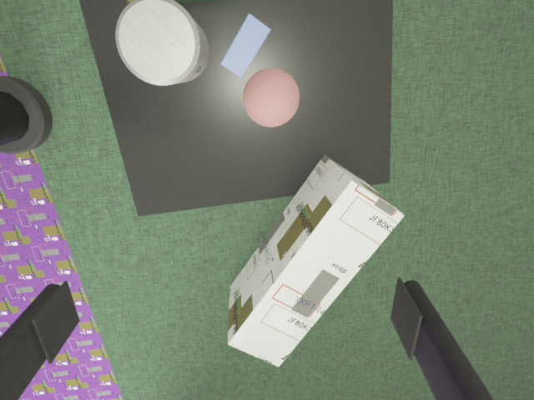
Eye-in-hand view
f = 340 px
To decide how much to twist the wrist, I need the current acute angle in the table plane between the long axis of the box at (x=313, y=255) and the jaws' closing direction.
56°
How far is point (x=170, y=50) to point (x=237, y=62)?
105mm
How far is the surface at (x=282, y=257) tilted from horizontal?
90°
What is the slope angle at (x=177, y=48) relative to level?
0°
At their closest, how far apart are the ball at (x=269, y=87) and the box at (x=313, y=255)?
75mm
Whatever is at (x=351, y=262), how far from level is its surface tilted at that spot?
0°
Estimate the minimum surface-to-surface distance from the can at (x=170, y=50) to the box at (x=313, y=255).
189mm
